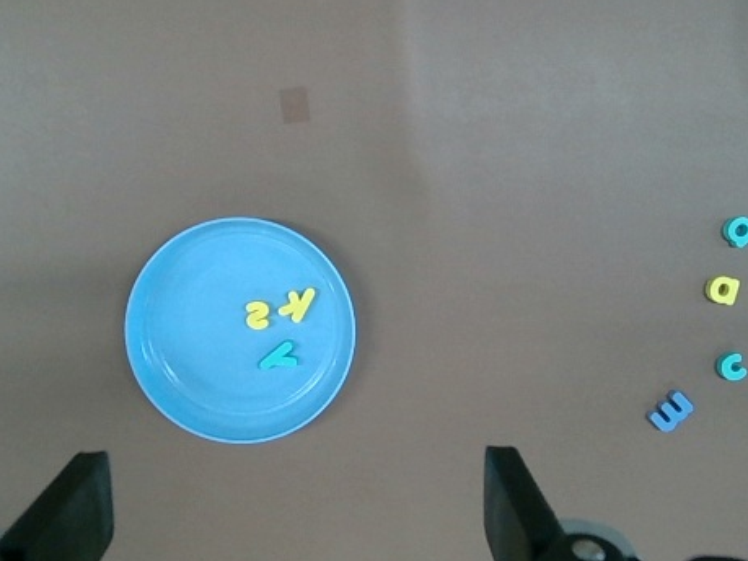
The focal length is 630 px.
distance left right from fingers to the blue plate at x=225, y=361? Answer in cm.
9.3cm left

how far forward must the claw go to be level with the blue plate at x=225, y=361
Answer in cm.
39.1cm

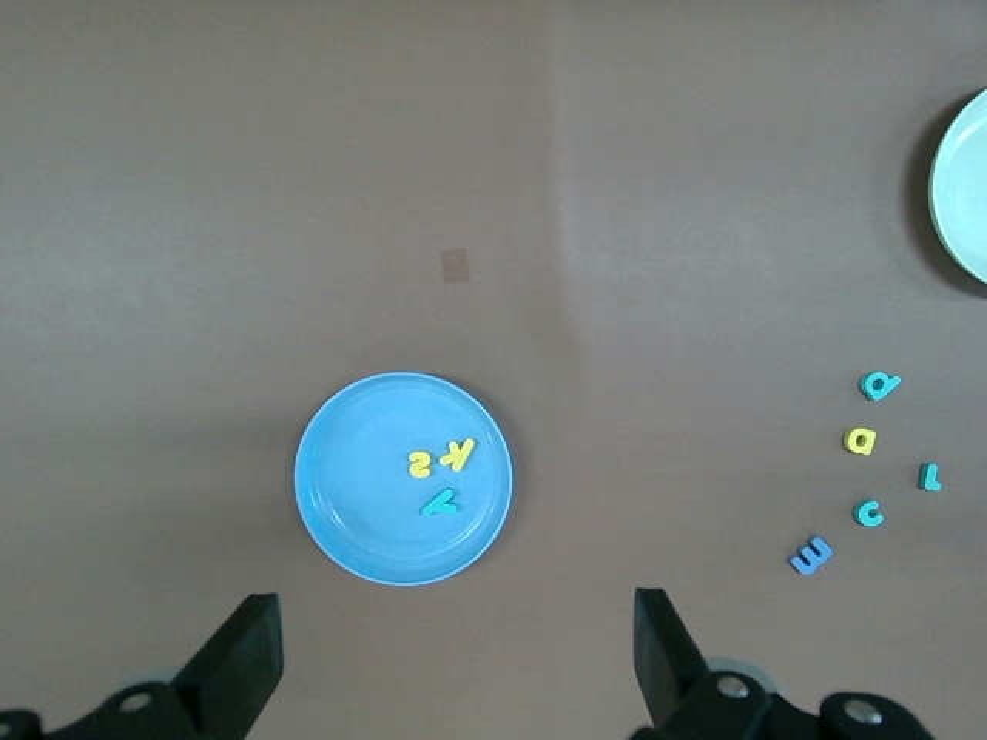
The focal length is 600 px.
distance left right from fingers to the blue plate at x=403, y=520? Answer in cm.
8.0cm left

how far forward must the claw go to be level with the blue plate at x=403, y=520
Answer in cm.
39.1cm

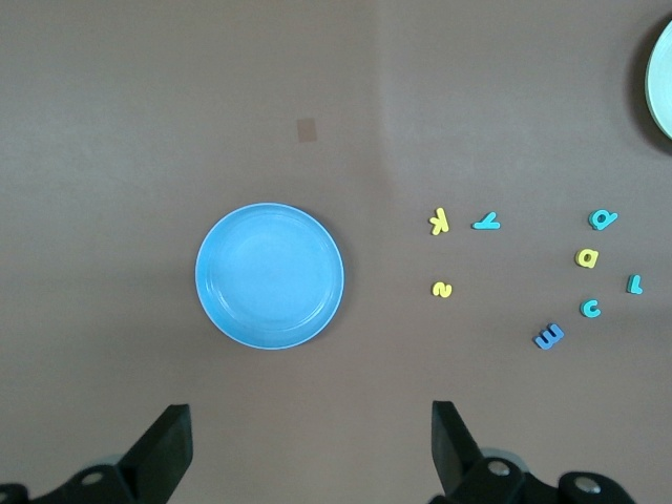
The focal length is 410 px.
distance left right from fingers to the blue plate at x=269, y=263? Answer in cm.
8.6cm left

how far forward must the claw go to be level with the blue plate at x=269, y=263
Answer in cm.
39.5cm

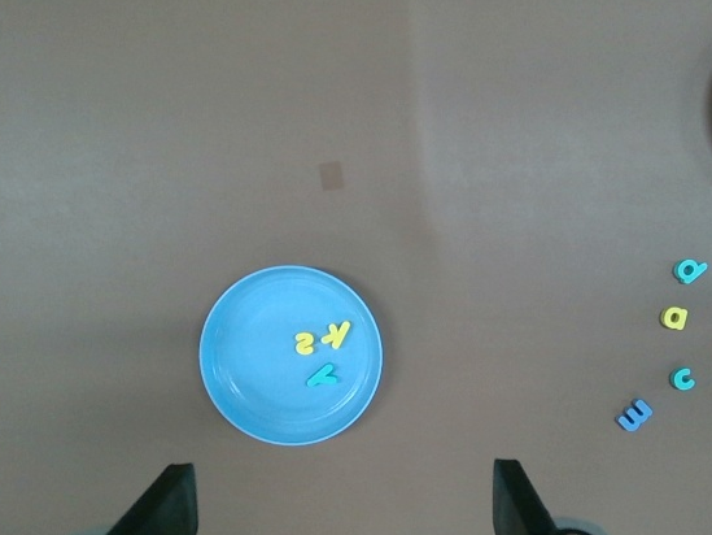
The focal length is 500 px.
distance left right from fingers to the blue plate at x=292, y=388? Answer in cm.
8.8cm left

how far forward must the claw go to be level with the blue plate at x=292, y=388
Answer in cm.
39.4cm

